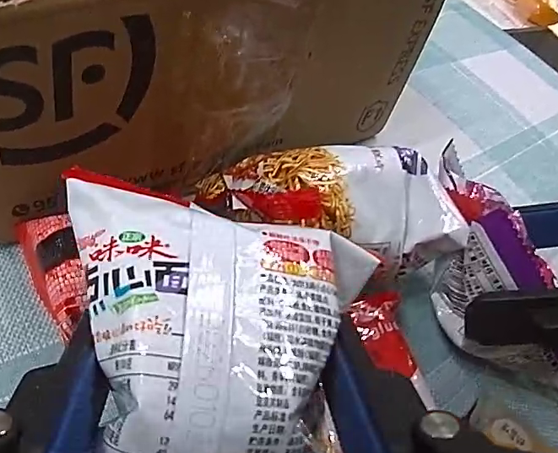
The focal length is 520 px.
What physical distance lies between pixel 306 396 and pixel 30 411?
0.176ft

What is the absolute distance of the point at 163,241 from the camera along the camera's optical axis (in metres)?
0.11

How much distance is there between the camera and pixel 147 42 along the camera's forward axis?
15.6cm

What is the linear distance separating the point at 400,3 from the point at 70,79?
0.14m

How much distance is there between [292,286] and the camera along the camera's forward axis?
11.0 centimetres

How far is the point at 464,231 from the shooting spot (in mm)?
177

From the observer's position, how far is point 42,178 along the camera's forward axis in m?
0.18

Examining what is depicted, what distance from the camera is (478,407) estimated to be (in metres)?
0.20

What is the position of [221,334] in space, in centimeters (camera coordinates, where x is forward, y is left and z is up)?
(10.0, 1.1, -2.1)

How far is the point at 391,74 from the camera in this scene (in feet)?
0.81

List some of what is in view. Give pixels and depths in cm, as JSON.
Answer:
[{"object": "open SF cardboard box", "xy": [198, 67], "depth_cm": 17.6}]

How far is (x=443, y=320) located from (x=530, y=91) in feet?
0.92

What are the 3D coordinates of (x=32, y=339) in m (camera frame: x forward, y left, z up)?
(0.179, 0.092, -0.045)

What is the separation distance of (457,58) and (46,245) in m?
0.34

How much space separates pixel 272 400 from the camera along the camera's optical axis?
9.8cm

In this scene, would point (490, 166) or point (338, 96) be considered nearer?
point (338, 96)

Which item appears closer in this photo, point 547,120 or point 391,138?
point 391,138

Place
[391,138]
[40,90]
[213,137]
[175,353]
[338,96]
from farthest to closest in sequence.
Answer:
[391,138], [338,96], [213,137], [40,90], [175,353]
